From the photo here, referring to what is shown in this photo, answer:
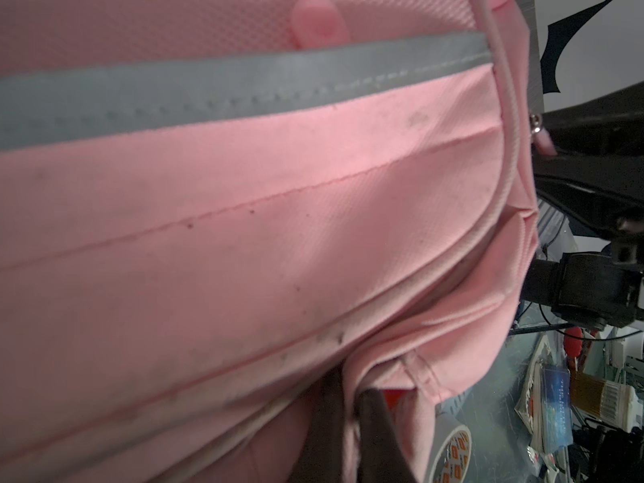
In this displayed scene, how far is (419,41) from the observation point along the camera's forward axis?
58mm

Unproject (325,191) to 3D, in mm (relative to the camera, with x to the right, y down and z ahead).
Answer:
(1, -12, 68)

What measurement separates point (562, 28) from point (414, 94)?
63.5 centimetres

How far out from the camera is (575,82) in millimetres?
451

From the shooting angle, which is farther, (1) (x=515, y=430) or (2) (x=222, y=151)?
(1) (x=515, y=430)

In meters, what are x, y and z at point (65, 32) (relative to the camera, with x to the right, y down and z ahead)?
(-0.043, -0.033, 0.049)

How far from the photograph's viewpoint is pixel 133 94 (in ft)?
0.161

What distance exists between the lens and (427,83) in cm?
6.2

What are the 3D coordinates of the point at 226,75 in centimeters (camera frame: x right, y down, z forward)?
(-1.7, -2.8, 5.0)

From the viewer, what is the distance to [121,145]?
5.1 centimetres

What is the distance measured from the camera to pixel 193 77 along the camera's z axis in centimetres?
5.0

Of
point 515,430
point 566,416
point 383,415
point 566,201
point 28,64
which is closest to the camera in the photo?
point 28,64

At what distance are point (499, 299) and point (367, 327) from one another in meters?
0.046

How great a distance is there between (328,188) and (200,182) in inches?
1.14

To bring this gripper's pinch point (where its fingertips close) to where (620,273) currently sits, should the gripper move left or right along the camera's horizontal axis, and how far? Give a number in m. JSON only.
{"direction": "right", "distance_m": 0.340}

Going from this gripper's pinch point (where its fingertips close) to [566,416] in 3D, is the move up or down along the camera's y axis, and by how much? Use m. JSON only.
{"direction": "down", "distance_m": 0.313}

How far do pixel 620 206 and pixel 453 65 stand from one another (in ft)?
0.408

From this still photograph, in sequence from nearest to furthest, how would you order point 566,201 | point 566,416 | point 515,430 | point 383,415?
point 383,415, point 566,201, point 515,430, point 566,416

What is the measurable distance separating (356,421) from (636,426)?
890 mm

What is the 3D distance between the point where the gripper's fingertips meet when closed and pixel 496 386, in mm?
469

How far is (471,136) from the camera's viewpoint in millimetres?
76

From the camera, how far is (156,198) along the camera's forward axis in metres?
0.055

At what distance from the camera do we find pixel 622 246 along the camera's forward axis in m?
0.125

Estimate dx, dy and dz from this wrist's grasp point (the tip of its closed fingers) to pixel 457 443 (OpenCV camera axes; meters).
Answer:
(0.171, 0.201, 0.253)

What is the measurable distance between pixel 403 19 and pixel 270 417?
0.348 ft

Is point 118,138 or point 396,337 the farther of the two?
point 396,337

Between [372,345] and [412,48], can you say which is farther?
[372,345]
